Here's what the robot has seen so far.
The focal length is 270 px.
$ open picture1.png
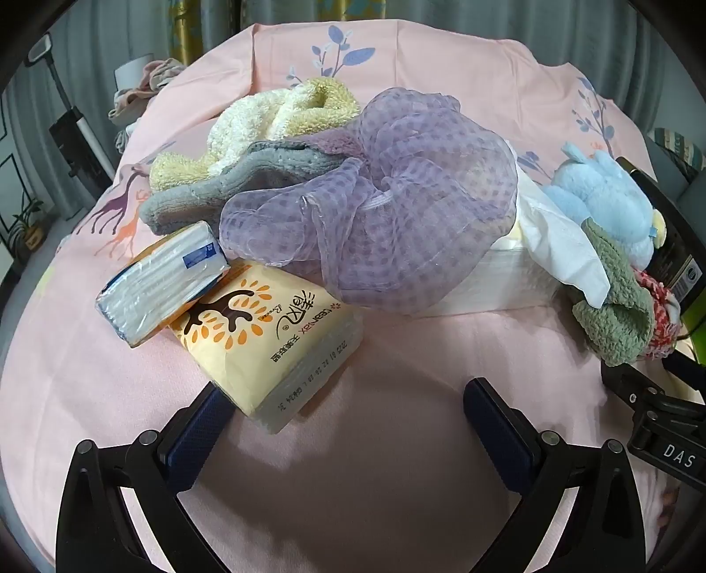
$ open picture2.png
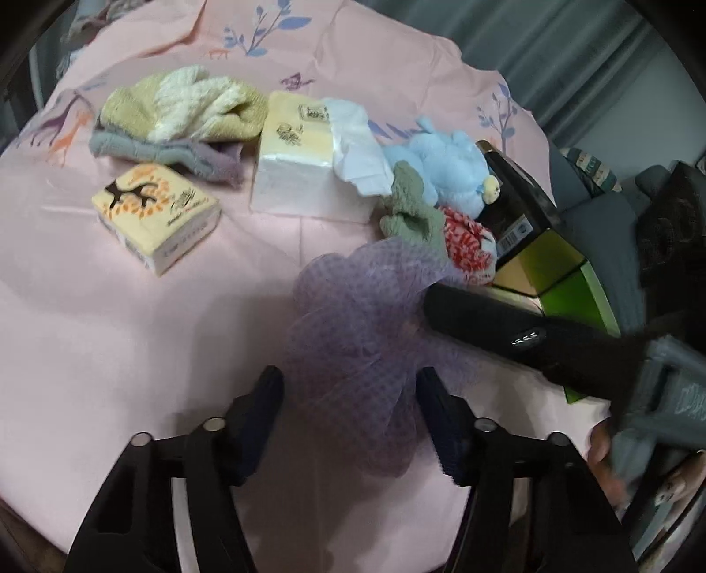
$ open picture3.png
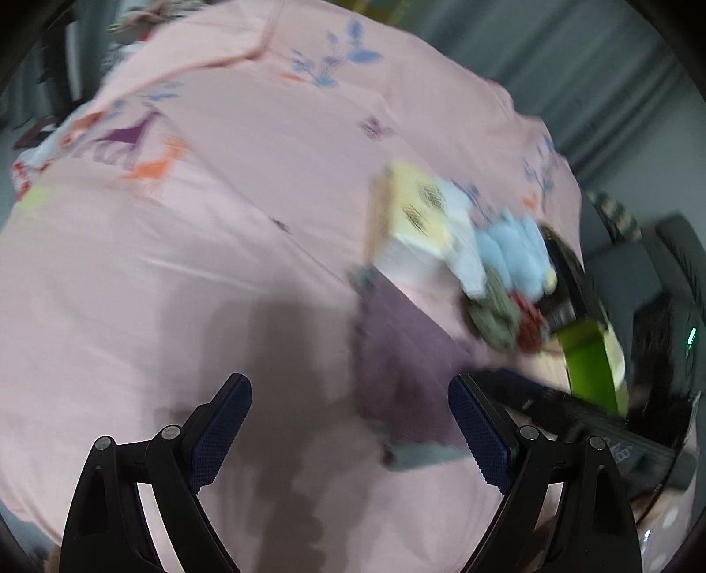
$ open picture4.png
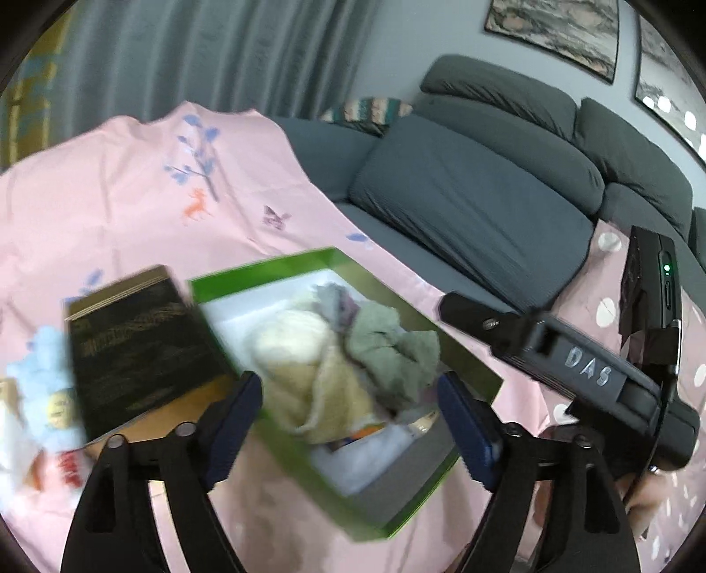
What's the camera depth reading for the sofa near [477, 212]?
About 59.1 centimetres.

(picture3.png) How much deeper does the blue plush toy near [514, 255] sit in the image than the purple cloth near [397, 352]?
About 6.7 centimetres.

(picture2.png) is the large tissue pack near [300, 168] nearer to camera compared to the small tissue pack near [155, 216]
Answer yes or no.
No.

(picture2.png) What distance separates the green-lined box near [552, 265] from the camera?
About 22.7 centimetres.

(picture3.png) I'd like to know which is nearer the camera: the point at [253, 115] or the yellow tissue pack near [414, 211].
The yellow tissue pack near [414, 211].

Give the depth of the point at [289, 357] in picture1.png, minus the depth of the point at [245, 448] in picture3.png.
-3.3 centimetres.

